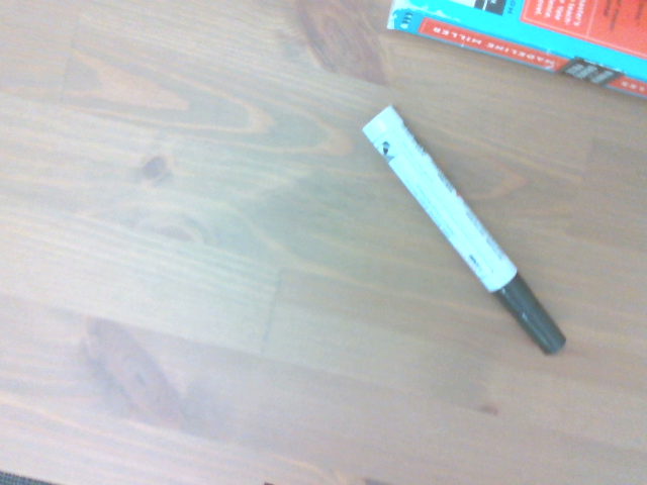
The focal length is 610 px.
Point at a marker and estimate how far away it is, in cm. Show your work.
Position in the image: (455, 222)
Endpoints: (376, 116), (556, 352)
Size in the image = sqrt((556 - 376)^2 + (352 - 116)^2) = 297 px
Physical size: about 14.0 cm
Distance = focal length * physical size / size in the image = 610 * 14.0 / 297 = 28.8 cm
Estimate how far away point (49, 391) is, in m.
0.299
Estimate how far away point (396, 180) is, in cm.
29.0
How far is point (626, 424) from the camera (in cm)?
30.2
